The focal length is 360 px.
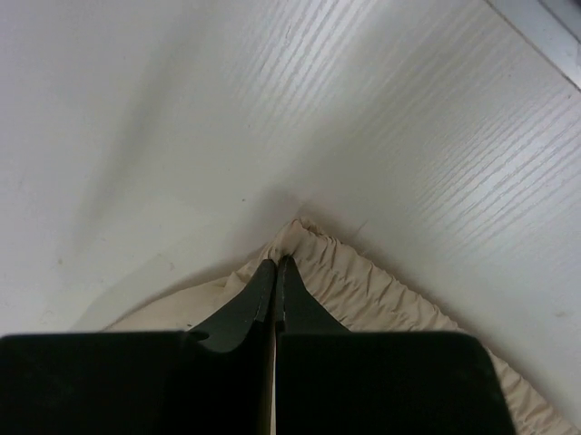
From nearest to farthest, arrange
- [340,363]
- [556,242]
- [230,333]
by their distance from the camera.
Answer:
1. [340,363]
2. [230,333]
3. [556,242]

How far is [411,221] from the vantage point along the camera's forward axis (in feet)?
0.531

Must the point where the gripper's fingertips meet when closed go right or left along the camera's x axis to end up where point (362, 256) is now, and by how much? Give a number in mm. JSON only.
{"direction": "right", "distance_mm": 39}

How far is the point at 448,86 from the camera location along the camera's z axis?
13.5 cm

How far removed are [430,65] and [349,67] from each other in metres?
0.030

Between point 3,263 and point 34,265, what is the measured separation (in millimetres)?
23

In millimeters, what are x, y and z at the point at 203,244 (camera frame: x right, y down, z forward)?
(-46, 13, 188)

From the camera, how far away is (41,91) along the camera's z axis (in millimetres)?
166

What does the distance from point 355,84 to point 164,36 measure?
0.080m

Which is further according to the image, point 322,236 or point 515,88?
point 322,236

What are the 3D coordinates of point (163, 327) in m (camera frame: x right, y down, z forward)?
(-0.075, 0.063, 0.208)

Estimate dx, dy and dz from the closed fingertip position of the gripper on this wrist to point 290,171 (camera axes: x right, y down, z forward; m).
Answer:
(0.005, -0.041, 0.012)

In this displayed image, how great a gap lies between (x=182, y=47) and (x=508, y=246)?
165 mm

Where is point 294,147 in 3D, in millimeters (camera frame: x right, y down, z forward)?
(1, -32, 156)

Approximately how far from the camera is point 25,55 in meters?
0.160

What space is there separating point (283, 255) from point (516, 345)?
0.129 meters

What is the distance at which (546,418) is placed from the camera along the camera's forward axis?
18.8 cm

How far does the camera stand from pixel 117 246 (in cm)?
20.0

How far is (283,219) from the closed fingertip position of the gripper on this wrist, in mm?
31

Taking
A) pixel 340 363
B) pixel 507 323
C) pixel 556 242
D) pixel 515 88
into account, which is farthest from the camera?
pixel 507 323

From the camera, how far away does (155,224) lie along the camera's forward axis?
0.188 meters

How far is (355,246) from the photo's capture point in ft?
0.567

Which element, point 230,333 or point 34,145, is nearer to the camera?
point 230,333

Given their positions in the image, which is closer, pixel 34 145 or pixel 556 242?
pixel 556 242

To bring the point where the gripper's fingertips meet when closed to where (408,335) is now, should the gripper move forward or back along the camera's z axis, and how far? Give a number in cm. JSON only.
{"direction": "back", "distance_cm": 11.6}

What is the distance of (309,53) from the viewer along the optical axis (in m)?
0.138

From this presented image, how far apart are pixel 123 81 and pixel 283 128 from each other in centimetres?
7.4
